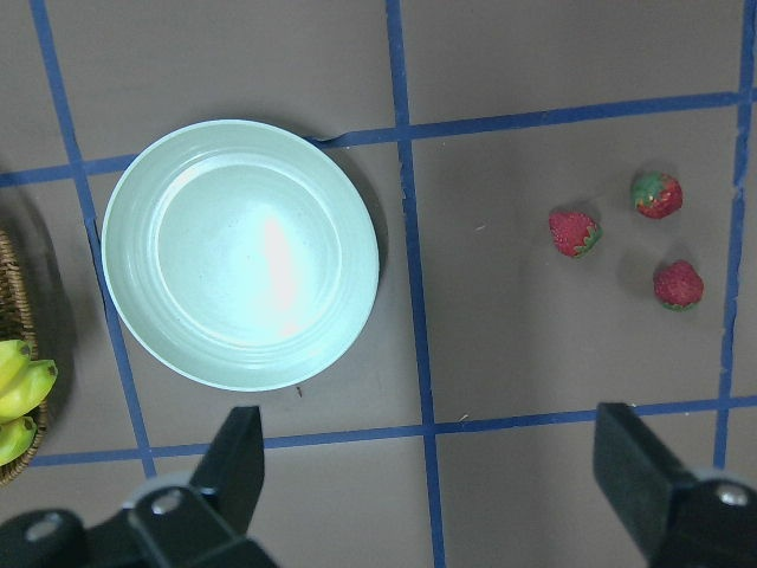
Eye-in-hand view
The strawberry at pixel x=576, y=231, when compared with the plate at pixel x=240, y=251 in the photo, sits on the right.
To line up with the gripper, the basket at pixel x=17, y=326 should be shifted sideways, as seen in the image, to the right.
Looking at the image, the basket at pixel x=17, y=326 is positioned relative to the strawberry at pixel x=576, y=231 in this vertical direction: down.
